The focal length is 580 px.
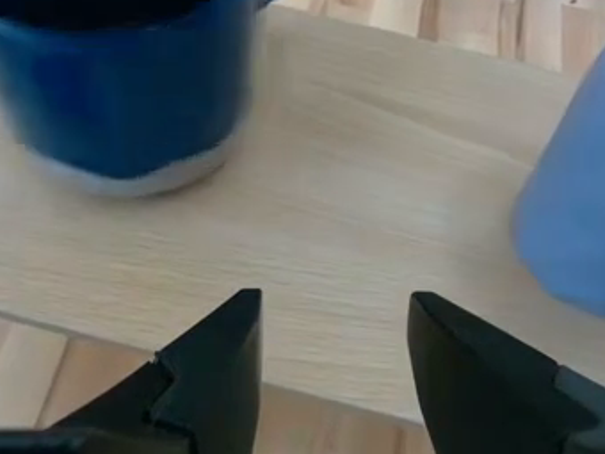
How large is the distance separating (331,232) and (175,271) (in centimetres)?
6.8

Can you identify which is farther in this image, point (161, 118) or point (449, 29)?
point (449, 29)

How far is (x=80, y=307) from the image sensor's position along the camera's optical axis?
22.1 cm

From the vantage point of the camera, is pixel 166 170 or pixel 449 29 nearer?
pixel 166 170

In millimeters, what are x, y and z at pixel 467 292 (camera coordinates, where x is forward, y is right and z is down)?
(238, 67, 27)

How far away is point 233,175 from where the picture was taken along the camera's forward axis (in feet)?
0.846

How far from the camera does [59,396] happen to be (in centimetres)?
33.5

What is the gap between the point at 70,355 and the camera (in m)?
0.346

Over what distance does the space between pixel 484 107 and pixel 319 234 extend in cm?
11.1

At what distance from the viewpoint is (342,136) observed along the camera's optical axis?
10.71 inches

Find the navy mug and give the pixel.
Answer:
(112,40)

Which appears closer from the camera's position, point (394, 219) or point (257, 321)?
point (257, 321)

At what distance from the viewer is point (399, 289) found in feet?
0.777

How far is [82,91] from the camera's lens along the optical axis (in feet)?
0.606

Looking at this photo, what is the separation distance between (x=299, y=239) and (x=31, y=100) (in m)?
0.116

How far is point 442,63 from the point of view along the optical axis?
300mm

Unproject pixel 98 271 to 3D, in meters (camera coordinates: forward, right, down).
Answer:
(0.229, -0.082, 0.018)

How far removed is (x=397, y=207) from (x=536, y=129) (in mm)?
86
